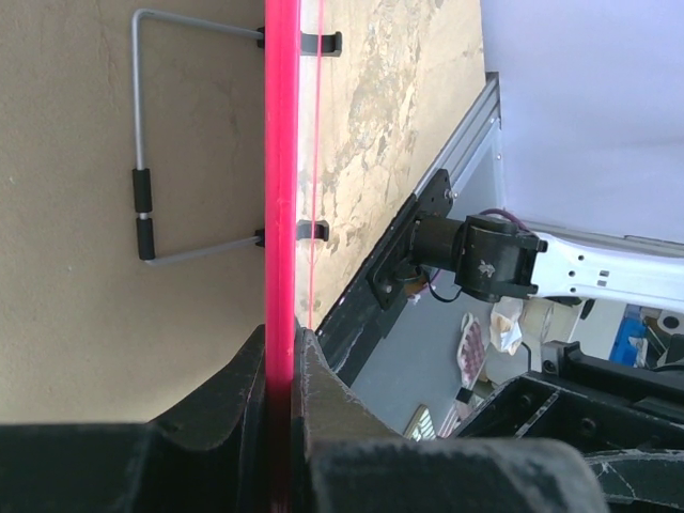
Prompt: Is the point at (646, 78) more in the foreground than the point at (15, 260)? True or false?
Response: false

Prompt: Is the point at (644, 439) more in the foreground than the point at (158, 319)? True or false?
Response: true

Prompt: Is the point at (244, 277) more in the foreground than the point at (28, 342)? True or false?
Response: false

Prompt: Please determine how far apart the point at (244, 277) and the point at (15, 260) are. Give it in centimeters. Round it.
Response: 17 centimetres

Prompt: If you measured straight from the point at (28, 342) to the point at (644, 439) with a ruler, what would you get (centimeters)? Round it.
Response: 30 centimetres

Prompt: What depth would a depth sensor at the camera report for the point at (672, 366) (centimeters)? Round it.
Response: 22 centimetres

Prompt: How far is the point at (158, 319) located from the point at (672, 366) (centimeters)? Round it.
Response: 30 centimetres

